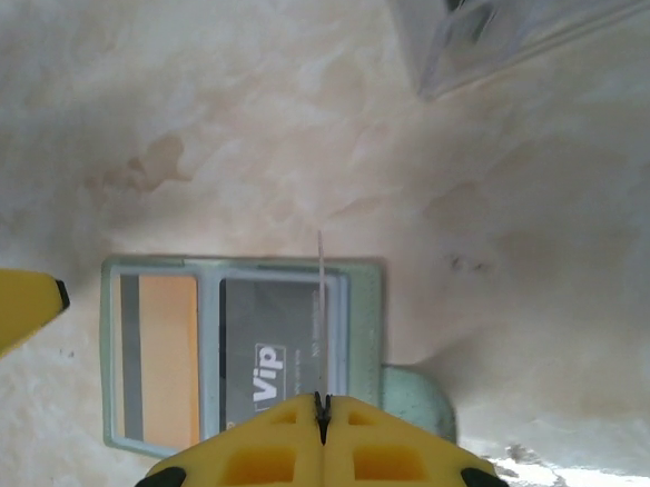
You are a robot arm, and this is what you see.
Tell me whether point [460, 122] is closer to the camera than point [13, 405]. Yes.
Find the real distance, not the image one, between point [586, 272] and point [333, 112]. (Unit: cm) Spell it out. Eleven centimetres.
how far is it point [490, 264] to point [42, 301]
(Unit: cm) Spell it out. Sixteen centimetres.
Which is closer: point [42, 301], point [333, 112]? Point [42, 301].
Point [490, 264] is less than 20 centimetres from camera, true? Yes.
